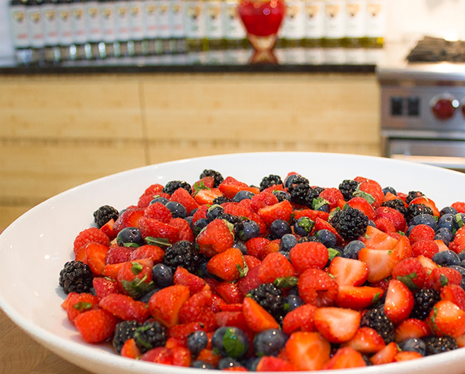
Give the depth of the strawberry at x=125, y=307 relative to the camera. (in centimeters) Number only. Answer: 45.1
